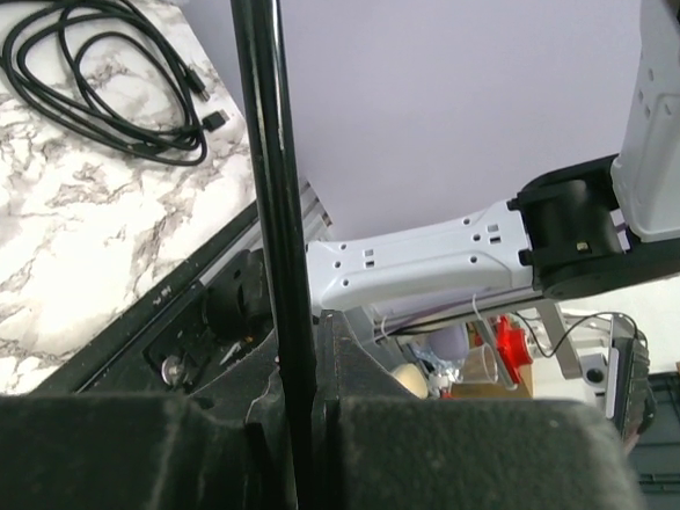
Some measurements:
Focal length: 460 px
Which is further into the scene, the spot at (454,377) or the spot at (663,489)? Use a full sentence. Looking at the spot at (454,377) and the spot at (663,489), the one further back is the spot at (663,489).
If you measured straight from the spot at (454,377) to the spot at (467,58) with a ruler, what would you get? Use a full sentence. The distance of the spot at (454,377) from the spot at (467,58) is about 0.670 meters.
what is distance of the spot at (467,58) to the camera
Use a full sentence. In camera coordinates, the spot at (467,58) has a depth of 0.577 meters.
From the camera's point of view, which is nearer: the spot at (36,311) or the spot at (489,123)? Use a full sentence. Of the spot at (36,311) and the spot at (489,123), the one in front from the camera's view is the spot at (36,311).
